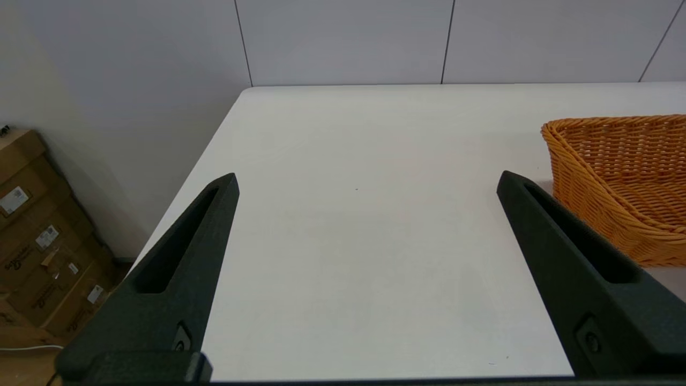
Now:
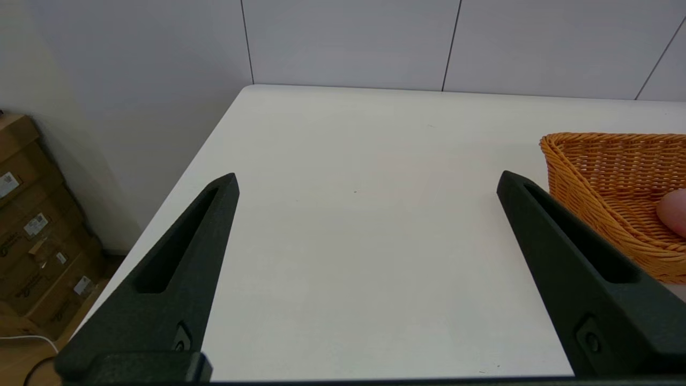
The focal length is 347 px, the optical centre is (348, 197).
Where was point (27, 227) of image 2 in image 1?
[38, 239]
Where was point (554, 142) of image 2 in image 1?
[555, 129]
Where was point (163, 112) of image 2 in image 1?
[164, 120]
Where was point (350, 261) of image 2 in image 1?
[354, 258]
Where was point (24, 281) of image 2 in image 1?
[39, 293]
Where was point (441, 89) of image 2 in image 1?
[441, 81]
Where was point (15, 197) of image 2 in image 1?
[25, 211]
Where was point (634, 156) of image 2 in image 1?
[639, 139]
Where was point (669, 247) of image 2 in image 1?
[676, 230]
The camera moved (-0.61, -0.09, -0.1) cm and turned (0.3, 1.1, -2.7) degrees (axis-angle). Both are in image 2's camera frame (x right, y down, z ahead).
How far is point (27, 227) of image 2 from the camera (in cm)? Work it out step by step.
In image 1: (38, 239)
Lens distortion: small
Corrected for the turn = (38, 239) rotated by (-0.3, -1.1, 2.7) degrees = (24, 227)
Parallax in x = 24 − 27 = -3 px, too small to triangulate
Depth by eye ≈ 88.9 cm
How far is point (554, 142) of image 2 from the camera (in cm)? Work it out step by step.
In image 1: (555, 129)
Lens distortion: small
Corrected for the turn = (555, 129) rotated by (-0.3, -1.1, 2.7) degrees = (549, 141)
Parallax in x = 549 − 554 = -5 px, too small to triangulate
Depth by eye ≈ 39.8 cm
